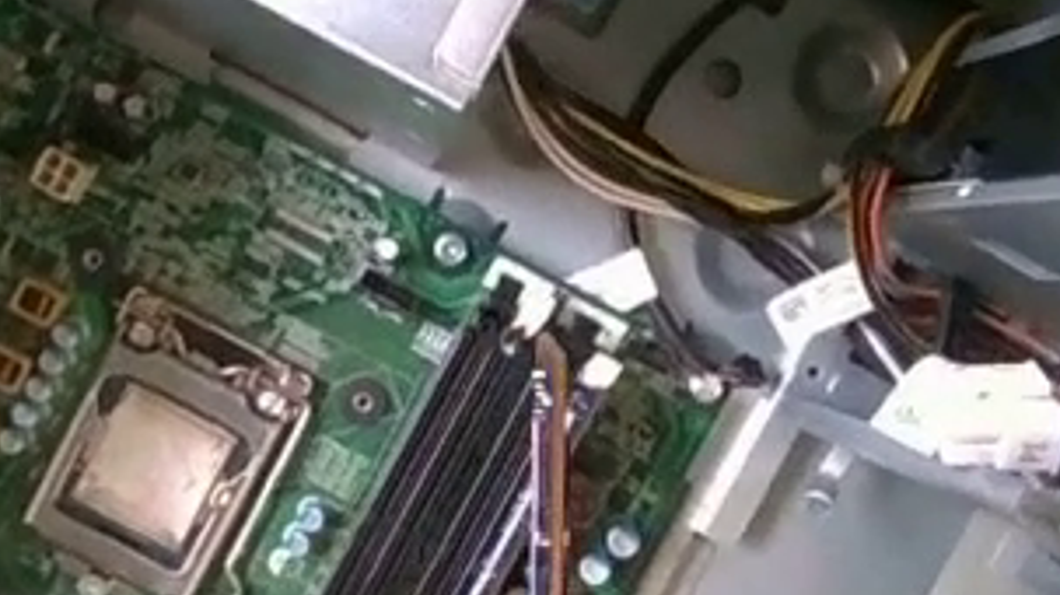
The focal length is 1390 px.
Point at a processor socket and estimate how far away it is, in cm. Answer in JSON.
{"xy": [180, 435], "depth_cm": 33.9}
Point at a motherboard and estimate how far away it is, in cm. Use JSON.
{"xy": [40, 575], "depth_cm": 34.7}
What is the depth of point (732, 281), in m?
0.357
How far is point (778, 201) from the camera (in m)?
0.341
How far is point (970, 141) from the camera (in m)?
0.279
